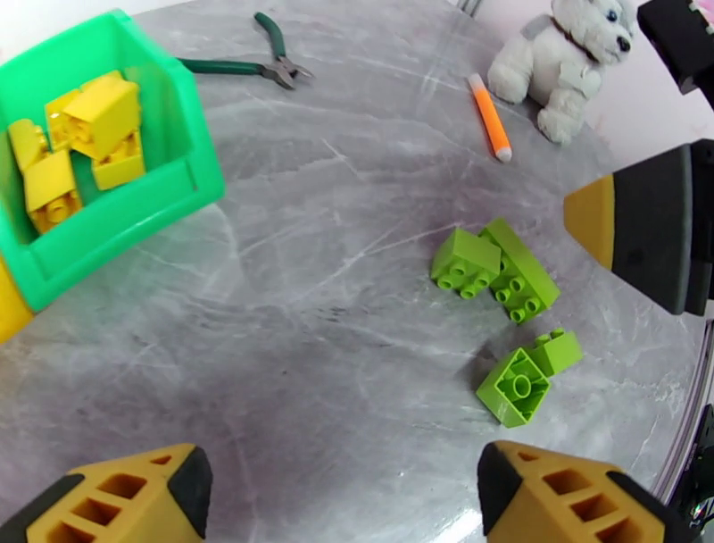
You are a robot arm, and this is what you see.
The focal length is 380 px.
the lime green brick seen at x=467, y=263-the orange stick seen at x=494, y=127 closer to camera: The lime green brick
